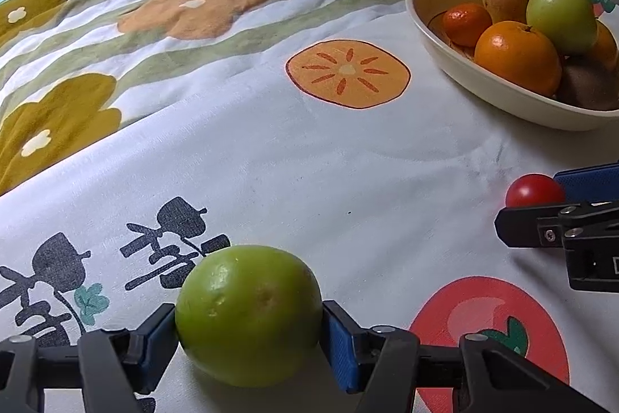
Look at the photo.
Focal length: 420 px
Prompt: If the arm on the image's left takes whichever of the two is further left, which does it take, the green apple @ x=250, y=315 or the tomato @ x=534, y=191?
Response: The green apple.

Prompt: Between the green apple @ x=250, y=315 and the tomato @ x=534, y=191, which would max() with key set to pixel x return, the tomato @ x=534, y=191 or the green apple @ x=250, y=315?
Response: The tomato.

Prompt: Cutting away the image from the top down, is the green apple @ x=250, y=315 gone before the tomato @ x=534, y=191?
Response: No.

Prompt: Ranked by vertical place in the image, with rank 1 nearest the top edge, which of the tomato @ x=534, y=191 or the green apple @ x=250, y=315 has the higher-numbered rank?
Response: The green apple.

